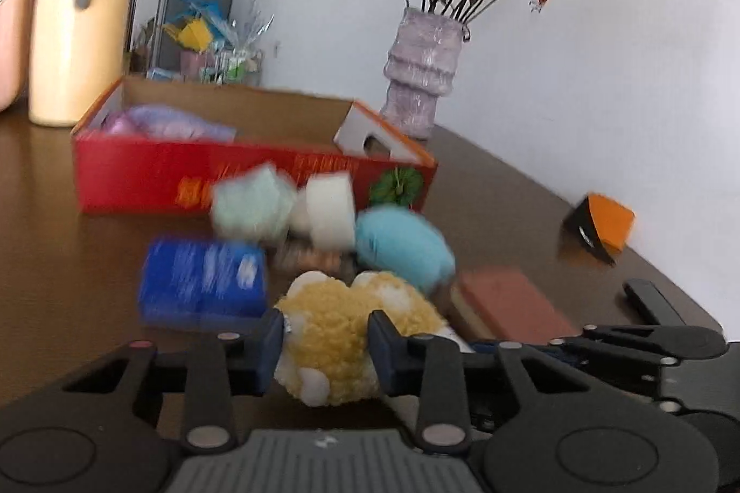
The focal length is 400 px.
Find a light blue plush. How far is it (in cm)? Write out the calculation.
Position in the image: (394, 240)
Opposite edges: (356, 221), (454, 271)
Apparent size = √((454 - 356)² + (271 - 221)²) = 110 px
Real size ≈ 9.0 cm
Depth = focal length × real size / apparent size = 400 × 9.0 / 110 = 32.7 cm
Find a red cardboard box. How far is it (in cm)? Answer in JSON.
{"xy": [307, 135], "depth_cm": 56.7}
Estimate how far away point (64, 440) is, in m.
0.048
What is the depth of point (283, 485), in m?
0.048
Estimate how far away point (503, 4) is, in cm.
74.6
